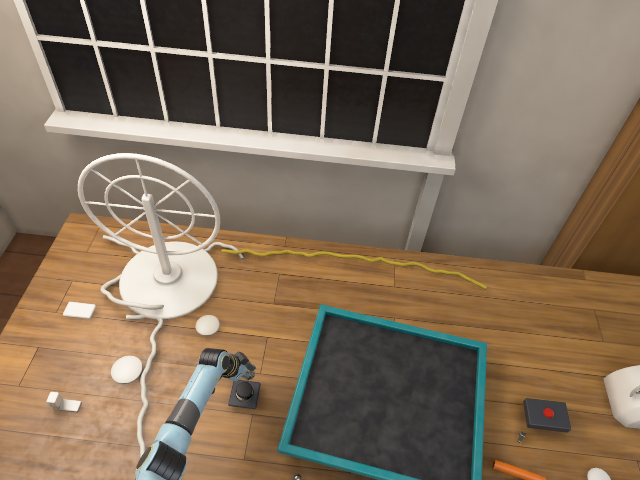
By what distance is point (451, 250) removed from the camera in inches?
109.55

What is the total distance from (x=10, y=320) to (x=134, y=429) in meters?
0.63

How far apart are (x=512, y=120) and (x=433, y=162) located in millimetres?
354

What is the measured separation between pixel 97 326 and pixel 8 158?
4.231ft

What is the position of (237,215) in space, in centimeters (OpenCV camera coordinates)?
(-43.0, -12.8, 274.6)

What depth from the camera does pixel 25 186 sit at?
9.002ft

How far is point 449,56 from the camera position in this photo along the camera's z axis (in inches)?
76.38

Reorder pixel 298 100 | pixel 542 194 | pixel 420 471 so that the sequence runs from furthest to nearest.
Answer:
pixel 542 194 → pixel 298 100 → pixel 420 471

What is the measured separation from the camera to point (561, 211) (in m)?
2.50

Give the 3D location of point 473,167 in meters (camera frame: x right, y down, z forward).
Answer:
(0.685, -0.323, 2.350)

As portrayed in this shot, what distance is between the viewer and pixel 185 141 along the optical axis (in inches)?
87.53

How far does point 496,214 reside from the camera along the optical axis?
100.50 inches

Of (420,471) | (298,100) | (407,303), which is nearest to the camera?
(420,471)

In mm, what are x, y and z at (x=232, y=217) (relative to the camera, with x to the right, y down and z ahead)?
(-459, -118, 2762)

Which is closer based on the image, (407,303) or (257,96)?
(407,303)

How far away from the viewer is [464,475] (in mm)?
1523

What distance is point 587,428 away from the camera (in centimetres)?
169.0

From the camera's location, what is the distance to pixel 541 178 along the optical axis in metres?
2.36

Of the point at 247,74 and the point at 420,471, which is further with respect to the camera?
the point at 247,74

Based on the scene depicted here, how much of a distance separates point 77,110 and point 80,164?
0.36 meters

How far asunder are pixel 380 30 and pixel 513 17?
46.1 cm

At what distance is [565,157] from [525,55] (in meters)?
0.55

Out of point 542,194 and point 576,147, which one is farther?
point 542,194
